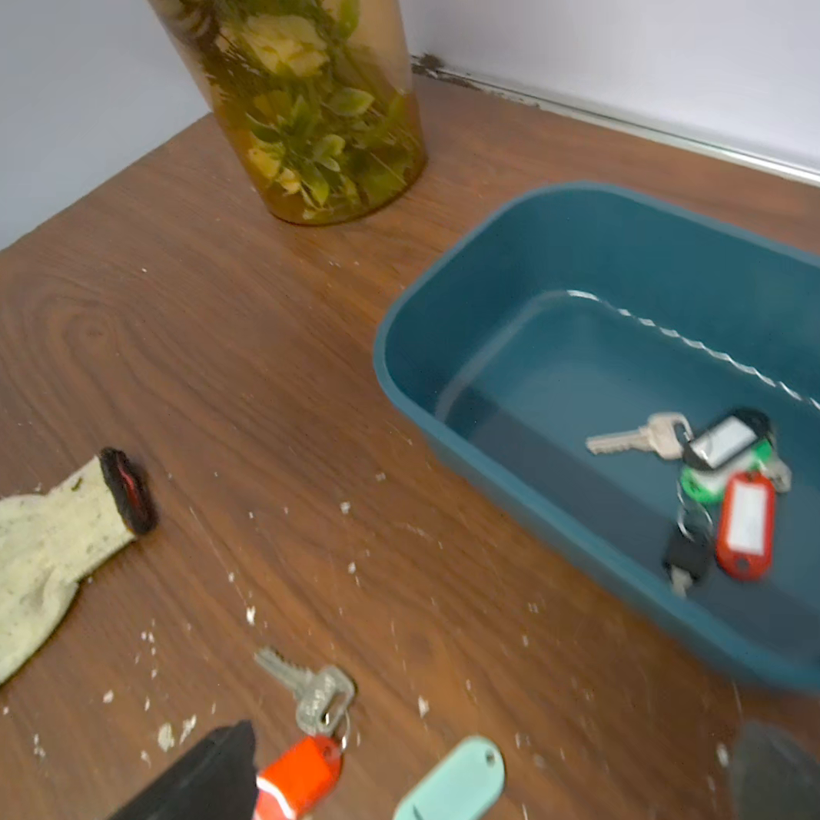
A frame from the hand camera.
If the robot visits the red-tagged key at [298, 779] first and then the green tag at [457, 792], which way does it travel between them, left or right?

right

Trimming the picture from its right side, which would disappear sooner: the green tag at [457, 792] or the red-tagged key at [298, 779]?

the green tag

